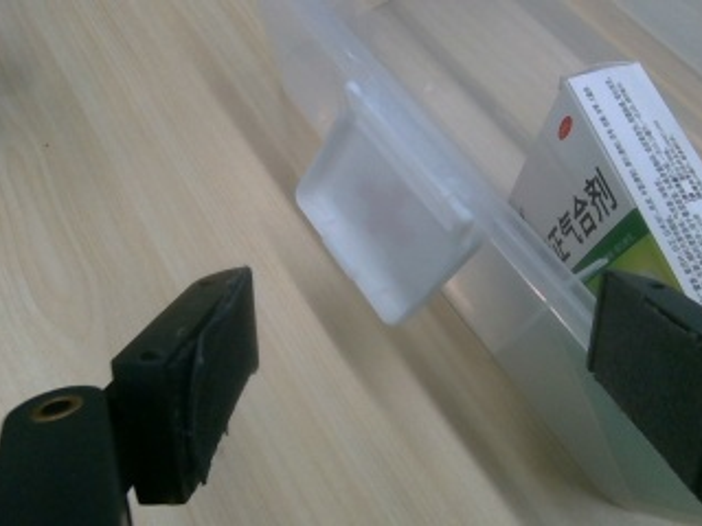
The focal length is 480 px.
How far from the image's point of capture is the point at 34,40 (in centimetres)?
30.6

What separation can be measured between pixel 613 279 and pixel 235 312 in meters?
0.072

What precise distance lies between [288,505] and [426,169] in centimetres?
14.8

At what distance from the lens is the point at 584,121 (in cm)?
14.9

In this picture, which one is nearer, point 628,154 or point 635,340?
point 635,340

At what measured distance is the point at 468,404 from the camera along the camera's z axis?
0.207 meters

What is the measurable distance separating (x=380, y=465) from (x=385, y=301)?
0.258 ft

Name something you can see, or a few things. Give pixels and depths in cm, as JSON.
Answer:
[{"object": "white-and-green printed cardboard medicine box", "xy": [652, 209], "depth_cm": 13.3}]

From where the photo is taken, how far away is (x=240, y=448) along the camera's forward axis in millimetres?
207

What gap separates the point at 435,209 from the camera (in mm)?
141

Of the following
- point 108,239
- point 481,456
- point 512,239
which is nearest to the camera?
point 512,239

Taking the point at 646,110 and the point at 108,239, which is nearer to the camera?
the point at 646,110

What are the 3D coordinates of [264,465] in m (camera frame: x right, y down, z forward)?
(-0.036, 0.086, 0.204)

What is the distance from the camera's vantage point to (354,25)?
29.5 cm

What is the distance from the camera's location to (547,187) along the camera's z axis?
18.3cm

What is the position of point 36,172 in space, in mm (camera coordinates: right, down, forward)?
(-171, -50, 269)

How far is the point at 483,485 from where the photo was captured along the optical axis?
195 mm

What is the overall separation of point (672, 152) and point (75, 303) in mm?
257
